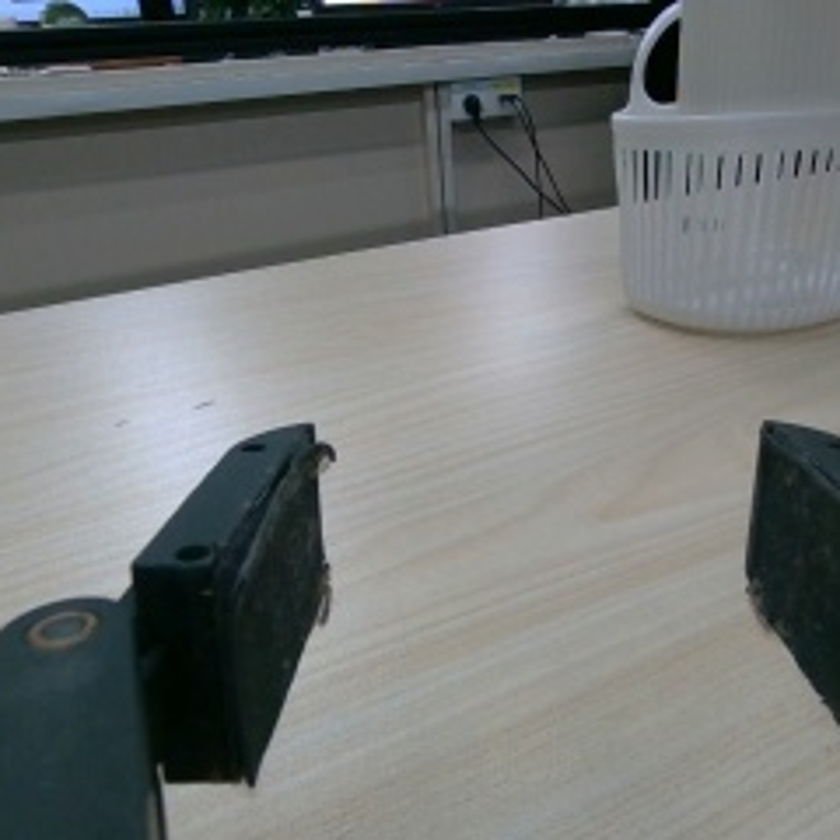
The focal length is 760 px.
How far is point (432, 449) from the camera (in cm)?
27.6
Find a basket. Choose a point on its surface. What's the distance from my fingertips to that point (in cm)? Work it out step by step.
Where the fingertips would meet: pixel (540, 470), depth ~ 11.4 cm
Basket: pixel (761, 194), depth ~ 31.8 cm
Forward = object depth - fingertip depth = 31.8 - 11.4 = 20.4 cm
Right of the fingertips ~ 11.0 cm
Down from the fingertips ~ -10.2 cm
Total distance = sqrt(forward**2 + right**2 + down**2) = sqrt(20.4**2 + 11.0**2 + (-10.2)**2) = 25.3 cm
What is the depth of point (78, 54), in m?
0.93
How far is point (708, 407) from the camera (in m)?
0.29
